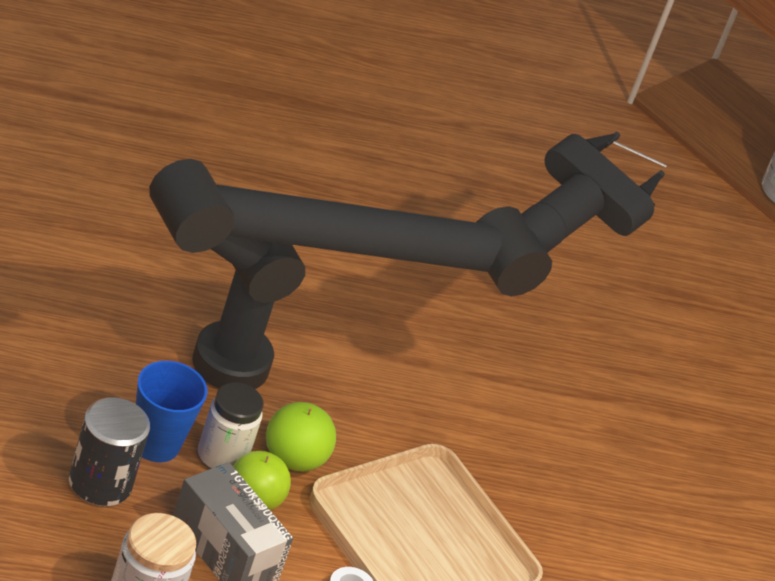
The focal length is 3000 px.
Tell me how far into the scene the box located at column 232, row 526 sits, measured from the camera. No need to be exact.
11 ft

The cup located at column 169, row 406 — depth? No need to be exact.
11 ft

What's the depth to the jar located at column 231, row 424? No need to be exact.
11 ft

